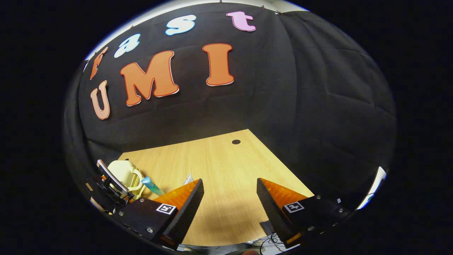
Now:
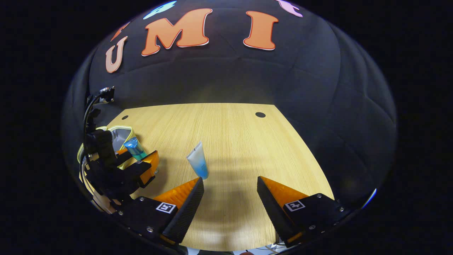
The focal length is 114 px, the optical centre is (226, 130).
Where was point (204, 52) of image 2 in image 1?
[178, 99]
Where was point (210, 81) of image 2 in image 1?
[189, 122]
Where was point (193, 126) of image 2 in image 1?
[185, 163]
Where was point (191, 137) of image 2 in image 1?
[185, 171]
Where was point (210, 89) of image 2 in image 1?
[191, 128]
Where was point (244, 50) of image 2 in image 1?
[209, 90]
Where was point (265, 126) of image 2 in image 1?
[241, 151]
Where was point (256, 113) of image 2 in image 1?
[232, 141]
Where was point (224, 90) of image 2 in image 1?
[203, 127]
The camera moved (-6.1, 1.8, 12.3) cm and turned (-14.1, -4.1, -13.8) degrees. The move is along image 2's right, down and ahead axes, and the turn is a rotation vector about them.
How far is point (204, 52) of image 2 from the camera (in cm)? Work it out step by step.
Match in image 1: (178, 99)
Lens distortion: too large to triangulate
Depth ≈ 40.6 cm
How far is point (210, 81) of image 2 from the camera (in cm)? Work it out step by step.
Match in image 1: (189, 122)
Lens distortion: too large to triangulate
Depth ≈ 53.3 cm
